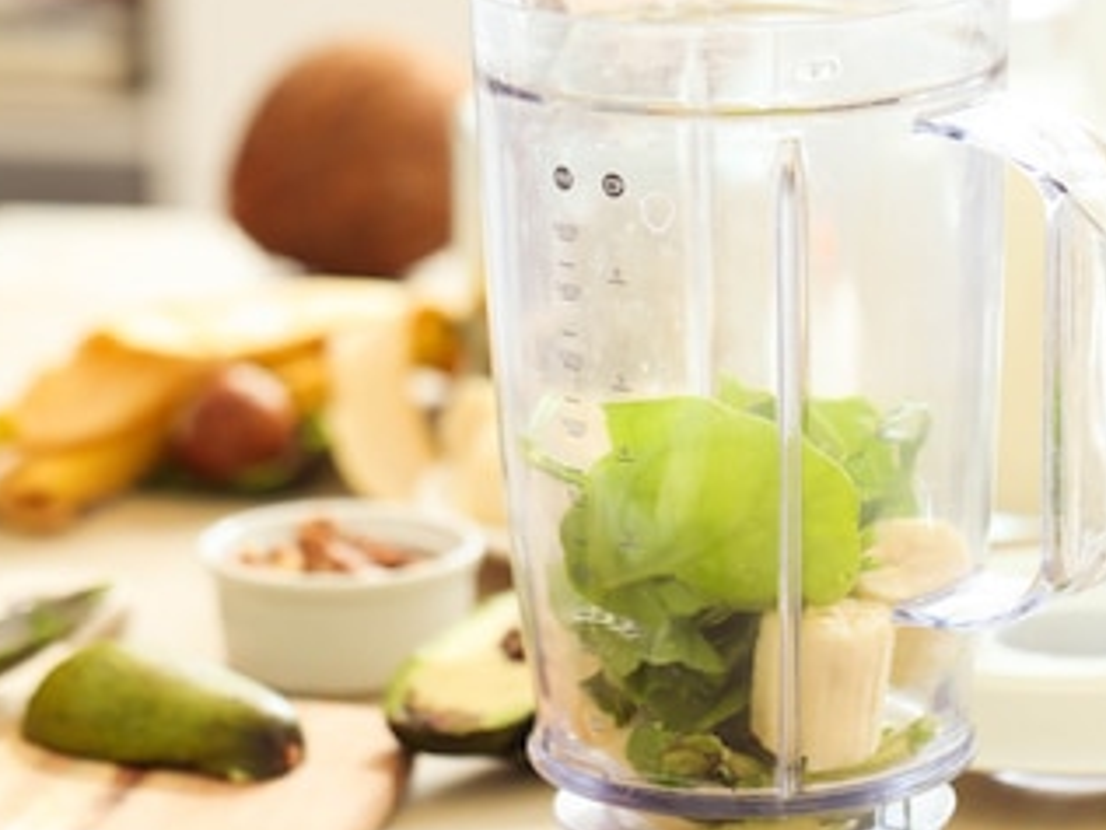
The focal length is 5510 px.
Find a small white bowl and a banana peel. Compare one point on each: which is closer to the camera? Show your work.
Small white bowl: pixel (337, 604), depth: about 148.8 cm
Banana peel: pixel (169, 365), depth: about 169.4 cm
Depths: 148.8 < 169.4
Closer: small white bowl
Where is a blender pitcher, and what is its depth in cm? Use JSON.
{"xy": [778, 411], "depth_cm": 126.4}
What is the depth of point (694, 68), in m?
1.26
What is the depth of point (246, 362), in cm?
171.0
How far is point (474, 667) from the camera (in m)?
1.44
